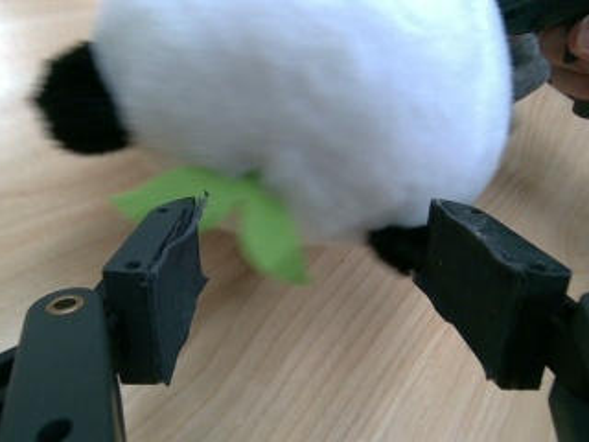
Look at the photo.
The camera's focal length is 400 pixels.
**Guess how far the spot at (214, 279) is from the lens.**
Close to 6.6 in.

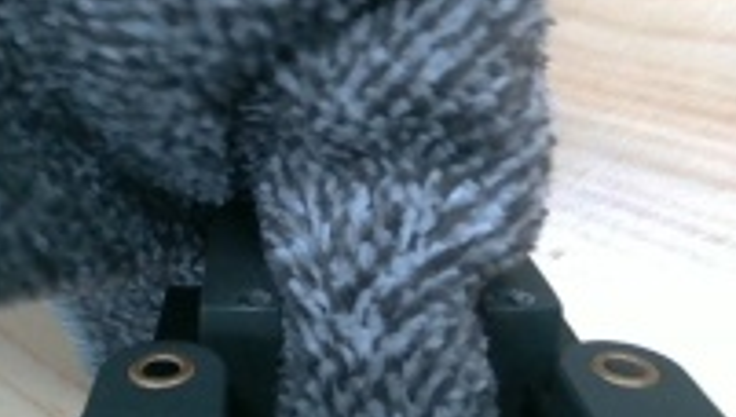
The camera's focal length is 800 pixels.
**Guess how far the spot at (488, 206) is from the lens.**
Close to 3.2 in.

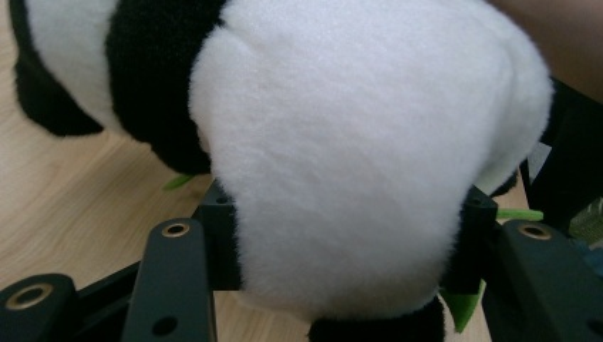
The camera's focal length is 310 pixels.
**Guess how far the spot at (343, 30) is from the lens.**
Close to 3.3 in.

